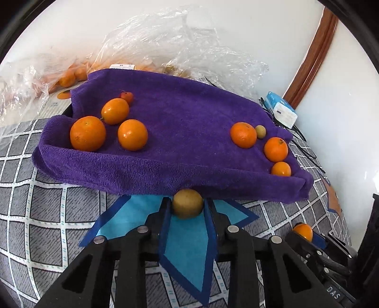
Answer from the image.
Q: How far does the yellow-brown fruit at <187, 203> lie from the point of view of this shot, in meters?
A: Somewhere near 0.11 meters.
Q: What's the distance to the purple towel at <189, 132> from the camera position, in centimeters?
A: It's about 19 centimeters away.
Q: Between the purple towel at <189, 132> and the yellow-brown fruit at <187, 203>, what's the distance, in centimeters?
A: 11 centimeters or so.
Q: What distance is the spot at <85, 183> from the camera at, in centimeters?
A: 11 centimeters, roughly.
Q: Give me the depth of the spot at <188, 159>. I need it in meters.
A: Maybe 0.16 meters.
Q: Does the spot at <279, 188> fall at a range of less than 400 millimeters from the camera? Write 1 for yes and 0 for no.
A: 1
